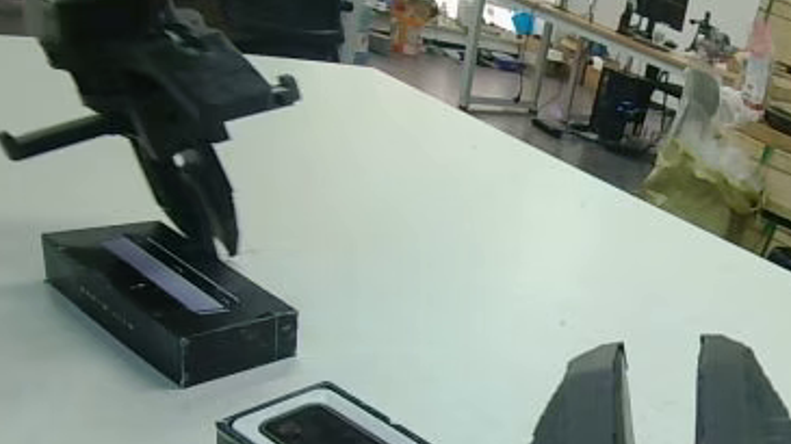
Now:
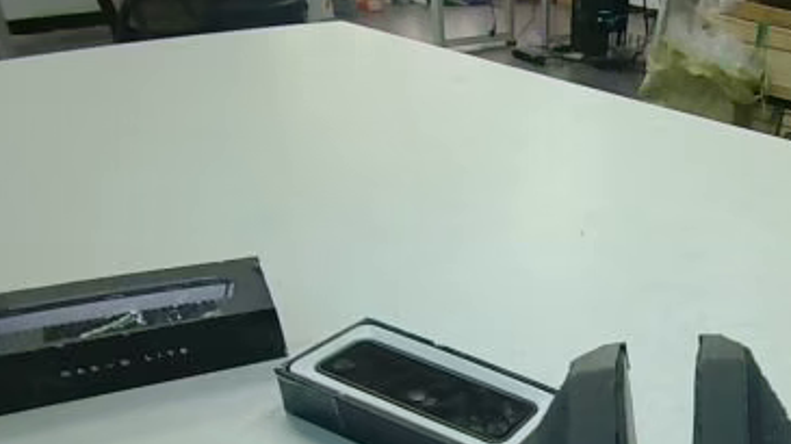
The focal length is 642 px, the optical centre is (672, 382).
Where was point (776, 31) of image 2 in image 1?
[781, 154]
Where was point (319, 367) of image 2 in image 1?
[263, 427]
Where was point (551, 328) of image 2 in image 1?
[511, 419]
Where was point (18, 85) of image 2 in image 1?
[33, 65]
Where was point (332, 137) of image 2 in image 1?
[336, 181]
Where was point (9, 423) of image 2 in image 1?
out of view
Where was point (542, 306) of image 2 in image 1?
[507, 394]
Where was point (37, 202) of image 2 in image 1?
[19, 192]
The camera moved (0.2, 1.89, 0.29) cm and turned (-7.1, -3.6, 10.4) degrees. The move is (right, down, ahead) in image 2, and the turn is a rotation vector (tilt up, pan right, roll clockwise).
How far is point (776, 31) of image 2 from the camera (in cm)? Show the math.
In image 1: (781, 154)
Lens distortion: small
Without the rotation = (781, 154) rotated by (7.1, 3.6, -10.4) degrees = (777, 36)
Disparity in y = 36 - 31 = 5 px, too small to triangulate
Depth by eye ~ 264.3 cm
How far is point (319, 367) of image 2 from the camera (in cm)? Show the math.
In image 1: (263, 427)
Lens distortion: small
Without the rotation = (263, 427) rotated by (7.1, 3.6, -10.4) degrees = (327, 414)
Disparity in y = 414 - 367 = 47 px
Pixels from centre = 414 - 382 = 32 px
Depth = (focal length * move down - pixels from centre * move ahead) / disparity = (642 * 1.89 - 32 * 0.29) / 47 = (1213.38 - 9.28) / 47 = 1204.1 / 47 = 25.6 cm
